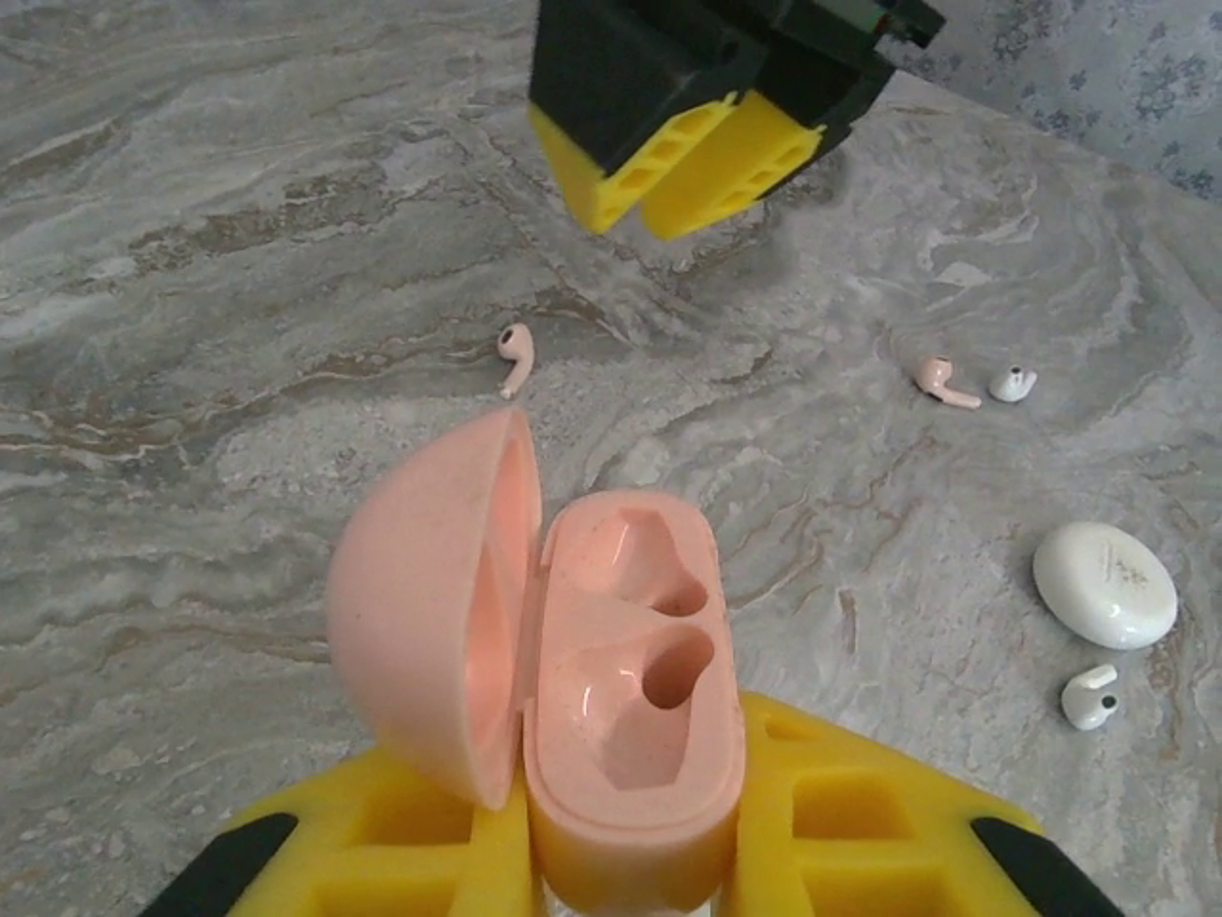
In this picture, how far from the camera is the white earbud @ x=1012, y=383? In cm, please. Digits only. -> 33.8
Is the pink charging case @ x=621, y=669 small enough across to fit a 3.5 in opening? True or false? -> true
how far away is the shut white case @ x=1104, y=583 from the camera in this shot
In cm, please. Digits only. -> 26.7
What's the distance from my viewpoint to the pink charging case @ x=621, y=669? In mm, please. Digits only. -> 69
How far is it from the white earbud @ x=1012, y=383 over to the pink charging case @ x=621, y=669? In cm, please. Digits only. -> 33.0
